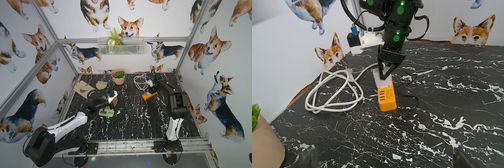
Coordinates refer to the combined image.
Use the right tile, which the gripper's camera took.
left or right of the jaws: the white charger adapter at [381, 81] Left, no doubt.
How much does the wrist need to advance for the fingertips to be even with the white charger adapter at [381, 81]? 306 millimetres more.
